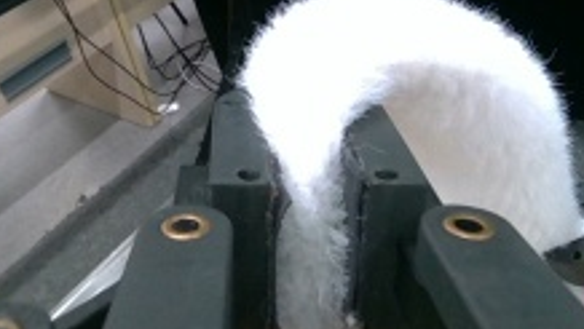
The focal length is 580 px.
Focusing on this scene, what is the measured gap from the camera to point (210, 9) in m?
1.413

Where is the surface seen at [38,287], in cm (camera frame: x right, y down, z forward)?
(-59.6, 28.9, 134.9)

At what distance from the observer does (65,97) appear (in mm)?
1945

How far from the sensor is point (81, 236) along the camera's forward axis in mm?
1449

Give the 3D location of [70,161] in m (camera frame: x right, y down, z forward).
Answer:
(-0.655, -0.008, 1.675)

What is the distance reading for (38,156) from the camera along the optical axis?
5.644ft

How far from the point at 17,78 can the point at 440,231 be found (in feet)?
4.811

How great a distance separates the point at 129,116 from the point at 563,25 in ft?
3.926

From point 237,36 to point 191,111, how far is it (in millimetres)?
404

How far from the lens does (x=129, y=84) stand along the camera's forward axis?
1693 mm

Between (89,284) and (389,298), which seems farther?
(89,284)

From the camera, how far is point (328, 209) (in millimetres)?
92

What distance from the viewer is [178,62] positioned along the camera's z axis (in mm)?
2002

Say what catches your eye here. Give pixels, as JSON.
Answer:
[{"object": "white fabric", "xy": [413, 89]}]

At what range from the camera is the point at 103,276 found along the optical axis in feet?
4.408

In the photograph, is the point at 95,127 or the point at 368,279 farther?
the point at 95,127

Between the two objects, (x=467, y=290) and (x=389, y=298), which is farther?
(x=389, y=298)

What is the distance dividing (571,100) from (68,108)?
1.490 m
